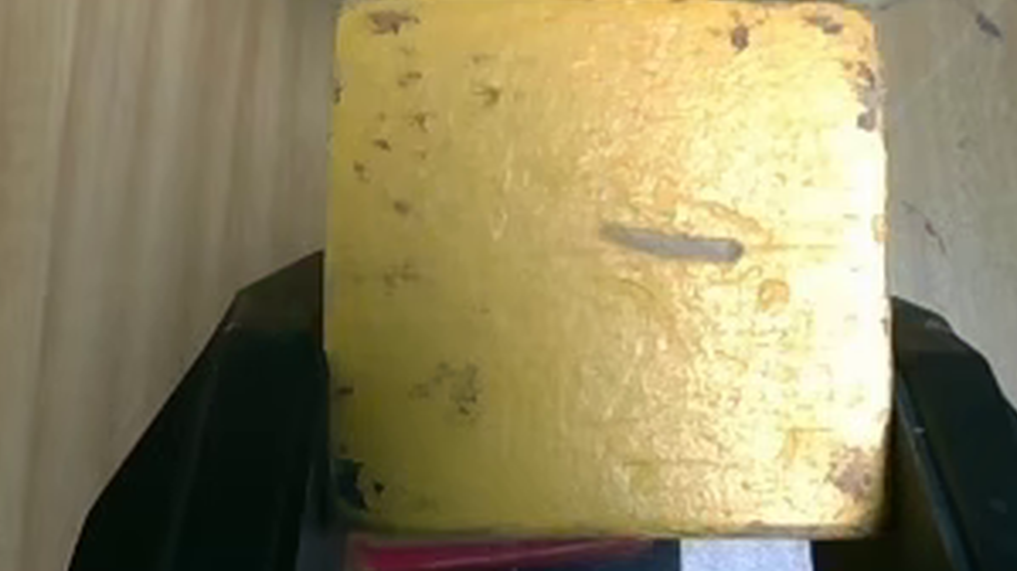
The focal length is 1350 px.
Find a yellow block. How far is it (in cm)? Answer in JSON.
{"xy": [607, 300], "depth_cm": 10.2}
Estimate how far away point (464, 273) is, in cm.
10.3
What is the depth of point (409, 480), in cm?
10.1
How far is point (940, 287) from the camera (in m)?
0.233
